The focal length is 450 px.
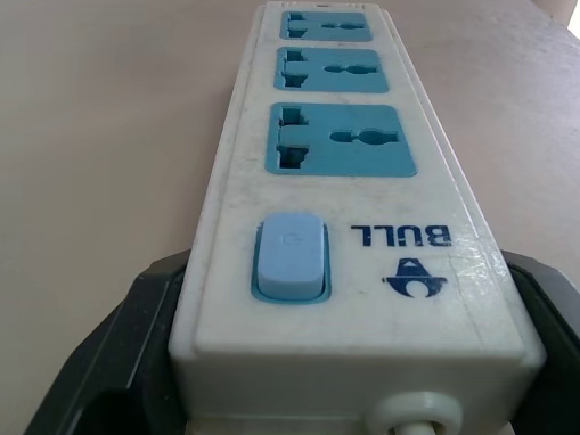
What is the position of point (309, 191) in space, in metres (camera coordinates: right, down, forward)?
(0.004, -0.005, 0.093)

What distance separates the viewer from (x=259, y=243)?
0.259 ft

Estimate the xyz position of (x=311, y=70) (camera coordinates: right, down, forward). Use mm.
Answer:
(7, -46, 141)

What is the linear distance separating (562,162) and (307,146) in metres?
0.111

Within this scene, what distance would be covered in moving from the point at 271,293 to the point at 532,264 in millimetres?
47

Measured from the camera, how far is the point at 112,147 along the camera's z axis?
6.51 inches

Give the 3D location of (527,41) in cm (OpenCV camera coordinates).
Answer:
(13.7, -10.2, 25.8)

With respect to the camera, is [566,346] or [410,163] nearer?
[566,346]

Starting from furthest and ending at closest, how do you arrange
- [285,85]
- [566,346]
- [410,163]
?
[285,85] > [410,163] > [566,346]

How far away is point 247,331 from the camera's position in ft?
0.217

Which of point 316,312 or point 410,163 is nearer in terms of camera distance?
point 316,312

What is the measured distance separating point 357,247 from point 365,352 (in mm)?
21

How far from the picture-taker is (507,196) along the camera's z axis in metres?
0.146

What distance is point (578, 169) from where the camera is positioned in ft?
0.524

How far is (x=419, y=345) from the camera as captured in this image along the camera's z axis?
6.5cm

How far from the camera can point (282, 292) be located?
71 mm

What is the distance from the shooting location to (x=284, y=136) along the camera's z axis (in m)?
0.111

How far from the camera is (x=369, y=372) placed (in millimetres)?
67

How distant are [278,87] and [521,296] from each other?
0.088 m

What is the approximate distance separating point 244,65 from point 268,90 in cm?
2.2

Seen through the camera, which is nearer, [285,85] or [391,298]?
[391,298]

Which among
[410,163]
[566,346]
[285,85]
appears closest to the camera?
[566,346]
